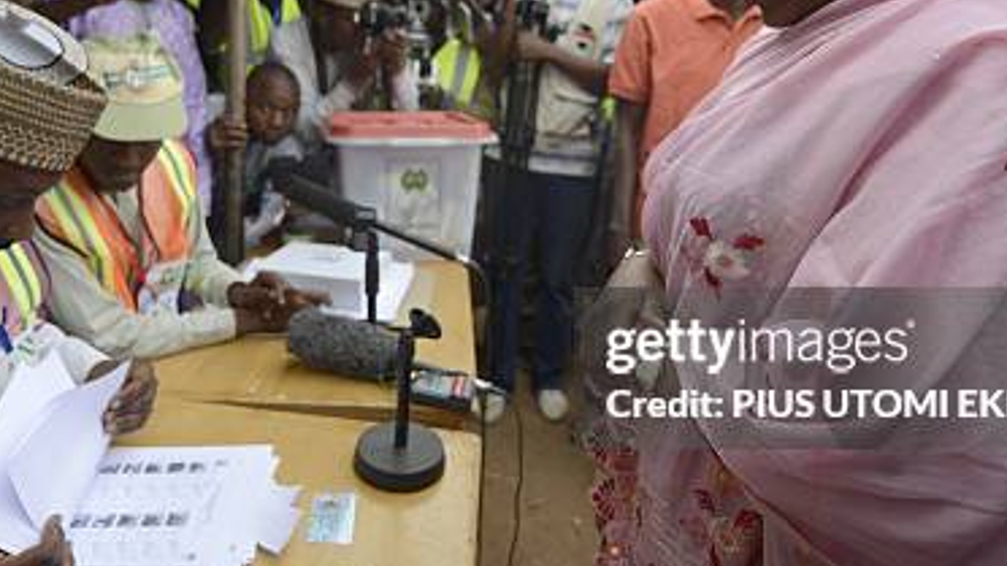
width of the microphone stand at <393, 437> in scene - 10.2 centimeters.
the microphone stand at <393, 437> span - 28.1 centimeters.
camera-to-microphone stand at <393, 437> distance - 91.7 centimeters.
